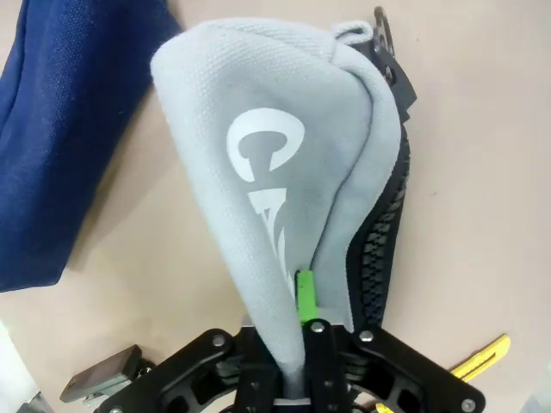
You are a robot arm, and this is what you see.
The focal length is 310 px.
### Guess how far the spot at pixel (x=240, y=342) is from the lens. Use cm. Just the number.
9.7

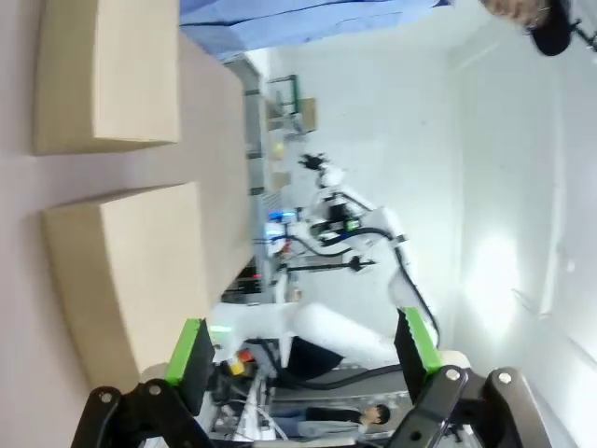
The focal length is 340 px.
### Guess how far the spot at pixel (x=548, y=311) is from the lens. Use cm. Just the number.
214.0

